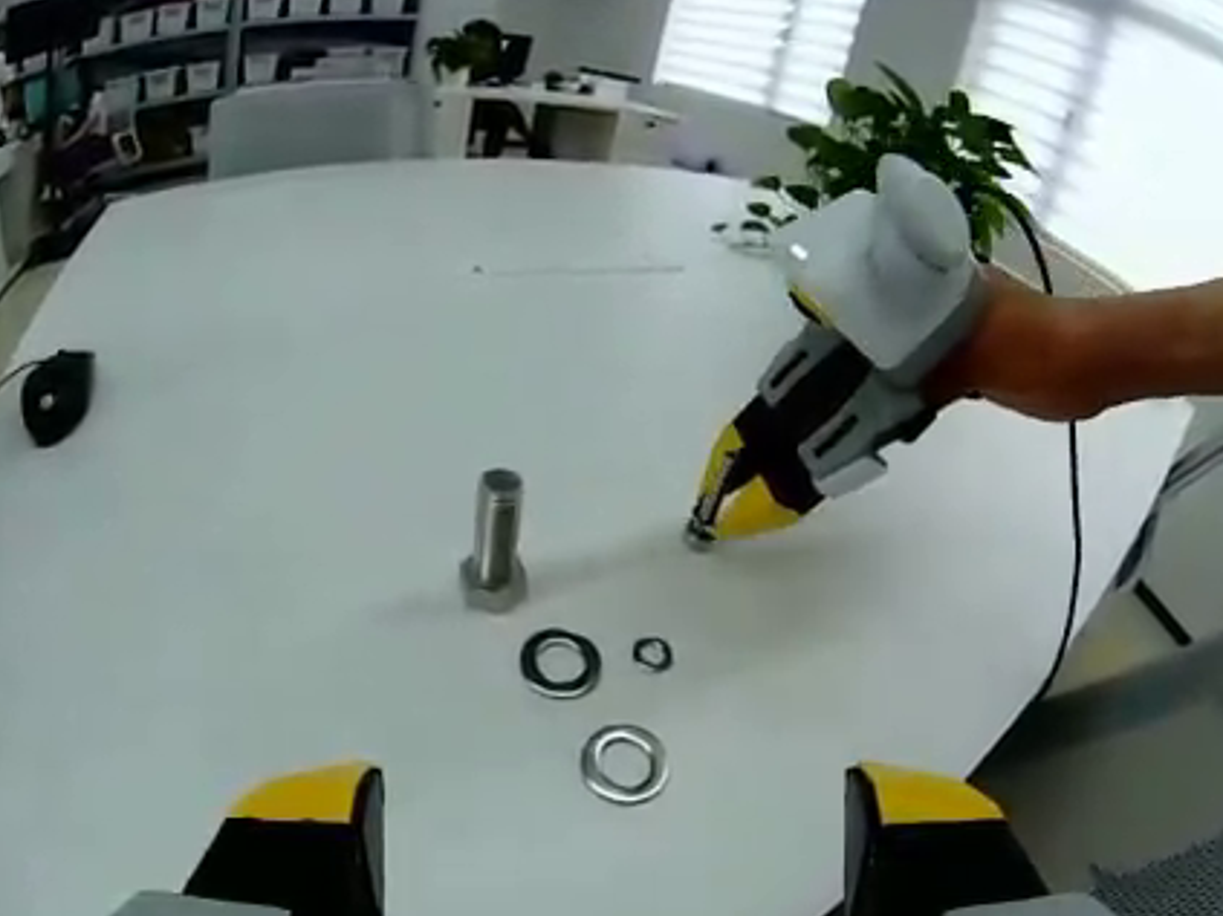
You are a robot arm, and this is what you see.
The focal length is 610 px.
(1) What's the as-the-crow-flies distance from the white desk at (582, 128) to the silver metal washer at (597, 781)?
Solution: Measured in 3D, the distance from the white desk at (582, 128) to the silver metal washer at (597, 781) is 3285 mm.
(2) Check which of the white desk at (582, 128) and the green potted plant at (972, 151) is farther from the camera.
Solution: For the white desk at (582, 128) versus the green potted plant at (972, 151), the deeper object is the white desk.
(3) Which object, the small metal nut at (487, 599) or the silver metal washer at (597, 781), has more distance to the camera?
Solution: Comparing the silver metal washer at (597, 781) and the small metal nut at (487, 599), the more distant object is the small metal nut.
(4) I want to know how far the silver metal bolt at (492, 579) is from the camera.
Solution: The range from the camera to the silver metal bolt at (492, 579) is 275 mm.
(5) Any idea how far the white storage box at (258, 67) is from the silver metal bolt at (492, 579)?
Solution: The estimated distance from the silver metal bolt at (492, 579) to the white storage box at (258, 67) is 4030 mm.
